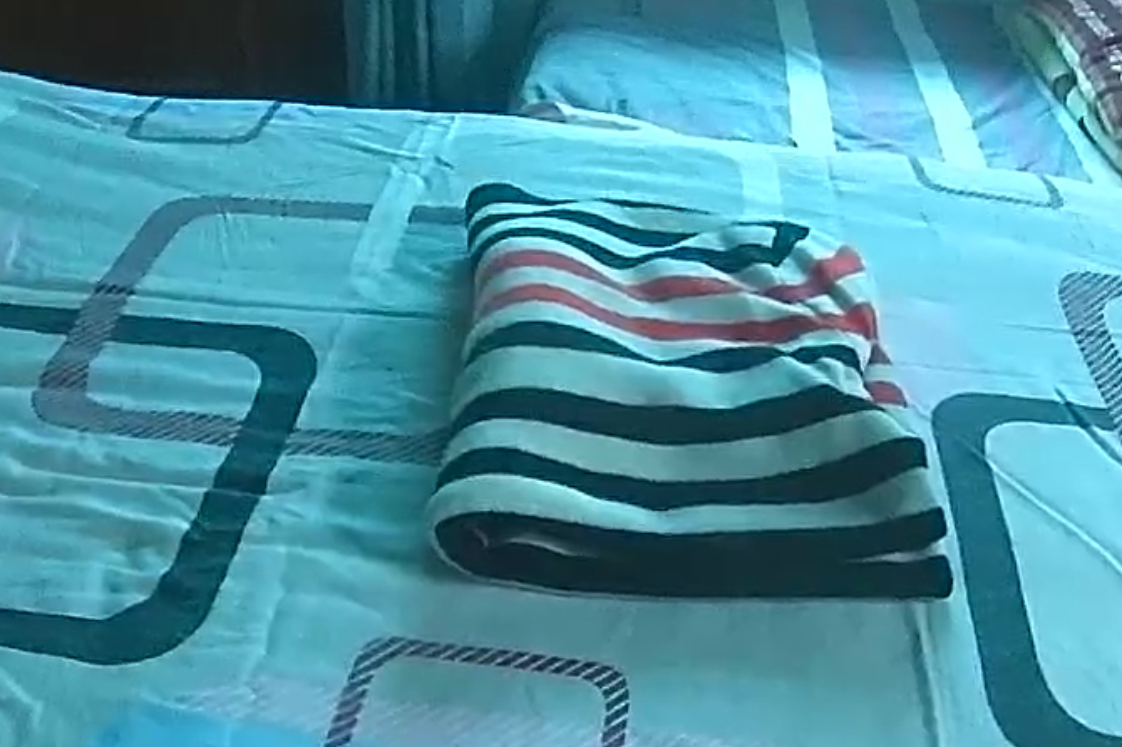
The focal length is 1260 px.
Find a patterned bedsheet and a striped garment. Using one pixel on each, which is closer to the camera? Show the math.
Patterned bedsheet: pixel (22, 444), depth ≈ 58.9 cm
Striped garment: pixel (682, 414), depth ≈ 53.1 cm
Depths: 53.1 < 58.9
Closer to the camera: striped garment
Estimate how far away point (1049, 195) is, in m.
0.795
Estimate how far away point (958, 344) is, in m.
0.650
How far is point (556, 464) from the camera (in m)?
0.513
